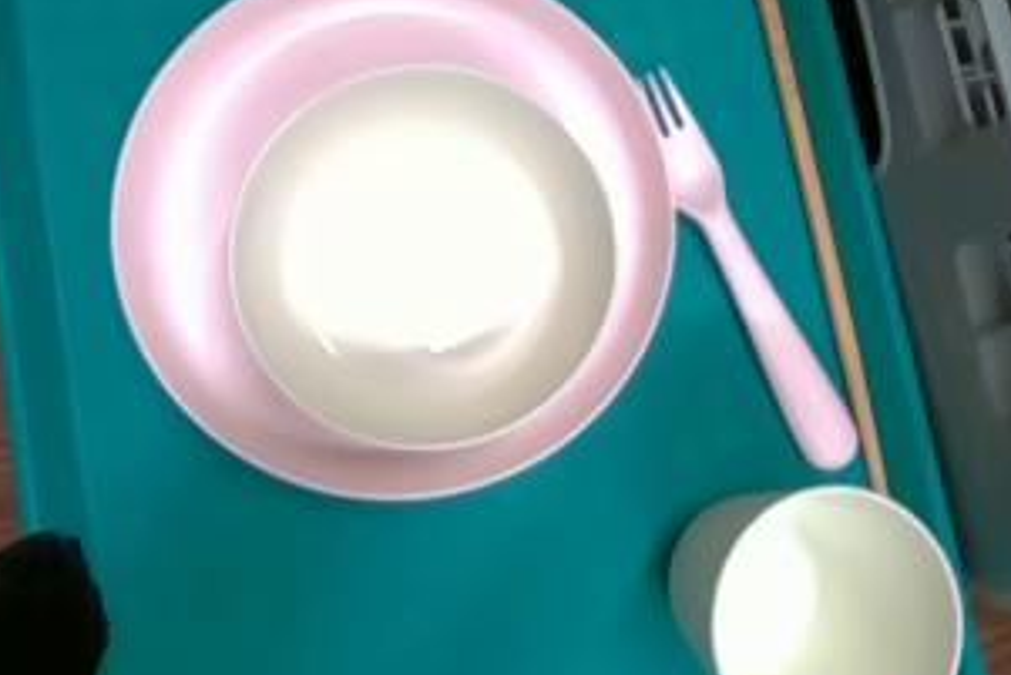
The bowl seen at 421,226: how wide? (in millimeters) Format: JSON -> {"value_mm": 126}
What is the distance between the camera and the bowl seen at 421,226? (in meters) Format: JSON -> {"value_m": 0.379}
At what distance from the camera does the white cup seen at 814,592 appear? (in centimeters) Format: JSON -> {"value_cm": 36.9}
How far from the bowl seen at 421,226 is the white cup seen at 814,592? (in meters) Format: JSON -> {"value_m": 0.183}
